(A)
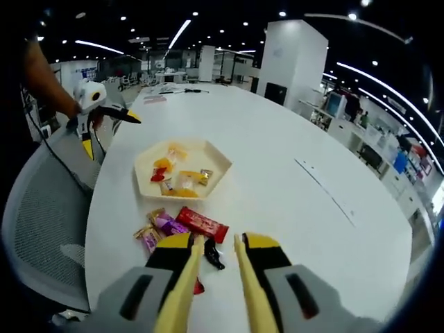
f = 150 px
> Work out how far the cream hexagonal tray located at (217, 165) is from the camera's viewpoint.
34.5 cm
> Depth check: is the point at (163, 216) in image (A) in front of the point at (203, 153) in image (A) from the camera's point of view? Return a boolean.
true
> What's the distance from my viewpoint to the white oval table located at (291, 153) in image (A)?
46.6 cm
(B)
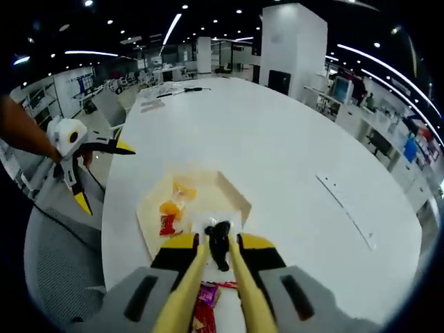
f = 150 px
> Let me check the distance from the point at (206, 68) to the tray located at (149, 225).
627.1 cm
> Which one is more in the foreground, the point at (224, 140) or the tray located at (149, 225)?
the tray located at (149, 225)
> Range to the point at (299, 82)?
204.3 cm
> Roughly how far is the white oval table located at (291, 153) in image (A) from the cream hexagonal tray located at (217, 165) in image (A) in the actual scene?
29.0 cm
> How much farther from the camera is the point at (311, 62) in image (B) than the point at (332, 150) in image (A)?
124.1 cm
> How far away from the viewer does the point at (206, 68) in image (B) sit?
486.1 cm
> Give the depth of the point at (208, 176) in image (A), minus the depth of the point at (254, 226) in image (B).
4.8 cm
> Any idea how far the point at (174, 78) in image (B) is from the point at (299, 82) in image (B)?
419.6 cm
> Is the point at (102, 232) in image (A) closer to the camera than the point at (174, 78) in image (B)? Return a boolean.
true
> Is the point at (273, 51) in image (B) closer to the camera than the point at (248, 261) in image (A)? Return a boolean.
false
